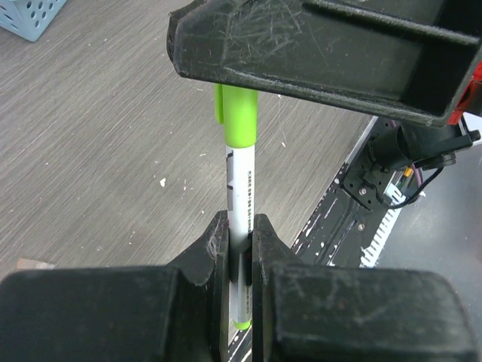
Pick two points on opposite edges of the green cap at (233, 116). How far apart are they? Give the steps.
True size: about 1.4 cm
Edges: (215, 116), (256, 117)
Apparent size = sqrt((256 - 215)^2 + (117 - 116)^2) = 41 px
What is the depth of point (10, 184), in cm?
31.8
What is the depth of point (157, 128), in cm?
38.4
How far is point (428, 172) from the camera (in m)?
0.511
